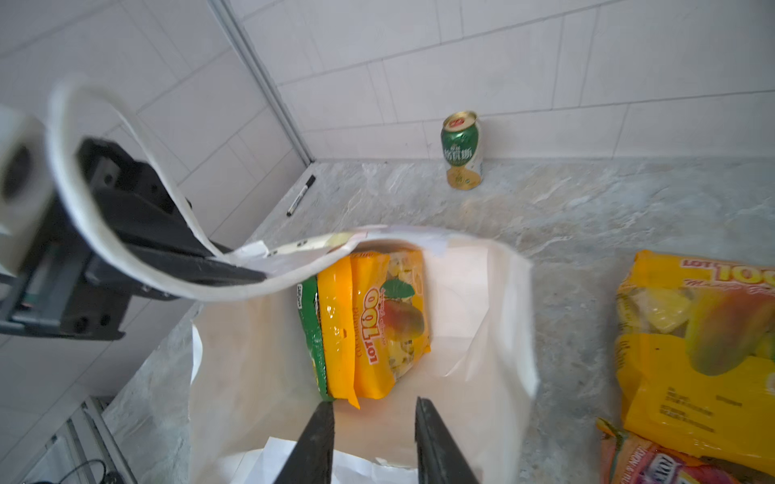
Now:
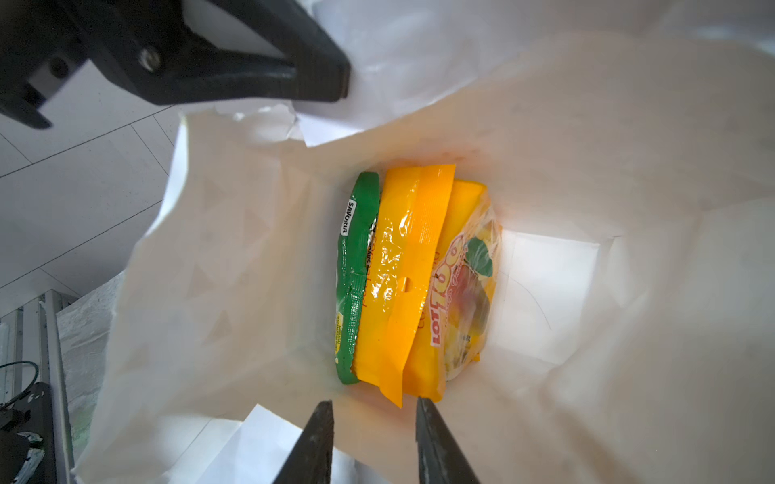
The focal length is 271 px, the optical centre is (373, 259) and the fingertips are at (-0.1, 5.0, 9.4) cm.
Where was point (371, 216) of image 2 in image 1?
[314, 292]
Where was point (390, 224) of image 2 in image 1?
[328, 297]
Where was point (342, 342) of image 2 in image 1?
[319, 377]
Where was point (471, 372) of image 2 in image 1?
[423, 362]
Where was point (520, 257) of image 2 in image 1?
[441, 266]
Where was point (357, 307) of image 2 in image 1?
[321, 352]
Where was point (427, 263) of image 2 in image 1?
[350, 318]
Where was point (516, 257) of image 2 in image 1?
[438, 267]
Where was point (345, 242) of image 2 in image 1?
[302, 312]
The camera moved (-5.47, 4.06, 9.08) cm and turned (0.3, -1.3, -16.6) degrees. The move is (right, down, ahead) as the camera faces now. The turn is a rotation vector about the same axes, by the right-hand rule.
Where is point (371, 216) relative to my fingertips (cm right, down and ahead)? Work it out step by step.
Same point in image 1: (314, 292)
Lens distortion: small, but non-square pixels can throw off triangulation
Depth ≈ 16.5 cm
Right of the camera ≈ -0.1 cm
Down from the camera ≈ -2.4 cm
Offset = (right, down, depth) - fingertips = (-0.1, -2.4, 16.5) - (-0.1, 5.0, 9.4) = (0.0, -7.4, 7.1) cm
Would the fingertips close on that exact spot? no
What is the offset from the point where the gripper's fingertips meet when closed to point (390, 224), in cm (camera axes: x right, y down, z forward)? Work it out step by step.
Same point in image 1: (328, 297)
Lens distortion: small
With the camera's turn undone = (328, 297) rotated by (-0.3, 1.3, 16.6) degrees = (325, 285)
Disparity in x = 325 - 390 = -65 px
Pixels from centre = 325 - 373 = -48 px
Depth = (focal length × move right - pixels from centre × move ahead) / disparity = (271 × (-5.47) - (-48) × 9.08) / (-65) = (-1482.37 - (-435.84)) / (-65) = -1046.53 / (-65) = 16.1 cm
Right of the camera = (x - centre x) × depth / focal length = (390 - 373) × 16.1 / 271 = 1.0 cm
Down from the camera = (y - centre y) × depth / focal length = (224 - 259) × 16.1 / 271 = -2.1 cm
Offset = (right, down, depth) - fingertips = (1.0, -2.1, 16.1) - (-0.1, 5.0, 9.4) = (1.1, -7.1, 6.7) cm
Would the fingertips close on that exact spot? no
